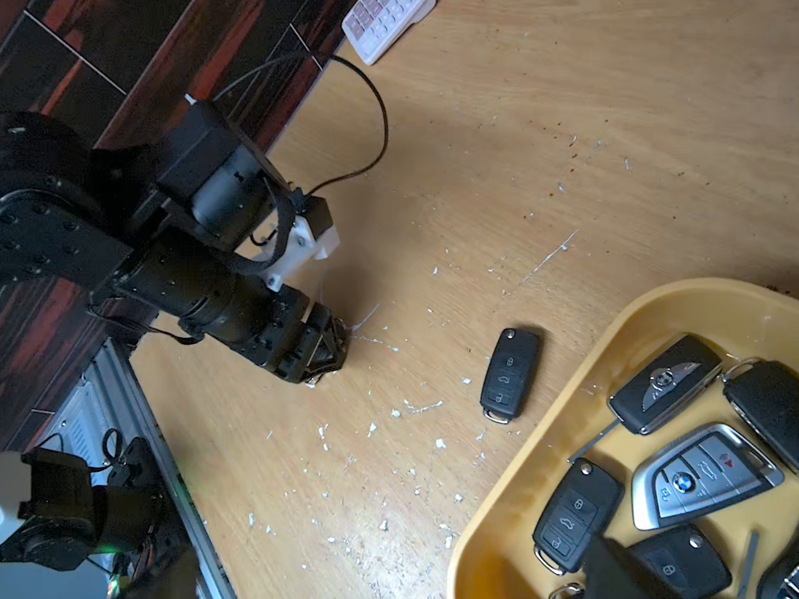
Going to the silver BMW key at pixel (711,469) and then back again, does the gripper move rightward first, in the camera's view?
Yes.
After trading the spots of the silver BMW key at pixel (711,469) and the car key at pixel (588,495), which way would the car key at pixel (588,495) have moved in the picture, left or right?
Right.
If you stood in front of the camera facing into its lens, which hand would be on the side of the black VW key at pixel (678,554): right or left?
Left.
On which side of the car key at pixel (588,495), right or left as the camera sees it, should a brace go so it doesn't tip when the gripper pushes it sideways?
Right.
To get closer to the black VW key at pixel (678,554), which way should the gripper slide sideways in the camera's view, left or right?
Right.
